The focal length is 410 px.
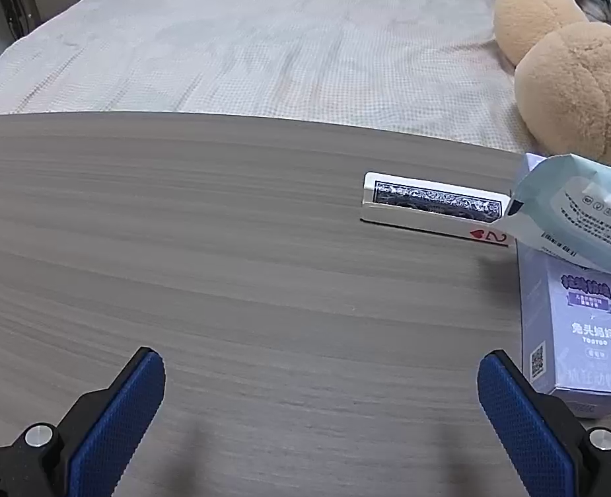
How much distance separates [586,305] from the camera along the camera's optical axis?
149 mm

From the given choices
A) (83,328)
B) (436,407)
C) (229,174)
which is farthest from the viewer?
(229,174)

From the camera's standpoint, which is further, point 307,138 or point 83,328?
point 307,138

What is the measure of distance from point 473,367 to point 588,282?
0.069m

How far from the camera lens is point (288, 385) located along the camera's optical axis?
16.4 centimetres

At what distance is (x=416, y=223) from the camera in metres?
0.215

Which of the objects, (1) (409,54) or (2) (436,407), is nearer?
(2) (436,407)

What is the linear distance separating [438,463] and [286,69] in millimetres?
522

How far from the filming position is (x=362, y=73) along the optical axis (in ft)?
1.731

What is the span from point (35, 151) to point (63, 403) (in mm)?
218

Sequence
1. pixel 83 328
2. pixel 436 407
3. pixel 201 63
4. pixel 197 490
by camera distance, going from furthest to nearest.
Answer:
pixel 201 63 > pixel 83 328 > pixel 436 407 > pixel 197 490

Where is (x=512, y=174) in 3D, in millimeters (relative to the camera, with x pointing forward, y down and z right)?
(250, -51, 143)

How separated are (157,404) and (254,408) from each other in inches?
2.28

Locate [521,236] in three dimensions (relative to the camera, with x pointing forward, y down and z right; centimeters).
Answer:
(16.9, -0.5, 10.0)

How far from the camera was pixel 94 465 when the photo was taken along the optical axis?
0.223 ft

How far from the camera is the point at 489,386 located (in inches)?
4.11

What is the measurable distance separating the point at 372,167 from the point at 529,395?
0.189 metres

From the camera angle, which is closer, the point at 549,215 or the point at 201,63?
the point at 549,215

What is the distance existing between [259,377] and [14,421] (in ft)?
0.408

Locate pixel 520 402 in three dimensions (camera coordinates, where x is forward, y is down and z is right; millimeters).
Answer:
(83, 38, 52)

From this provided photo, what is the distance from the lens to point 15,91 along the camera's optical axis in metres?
0.531

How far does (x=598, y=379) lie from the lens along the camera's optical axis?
126mm

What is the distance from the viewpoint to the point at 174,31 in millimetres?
635
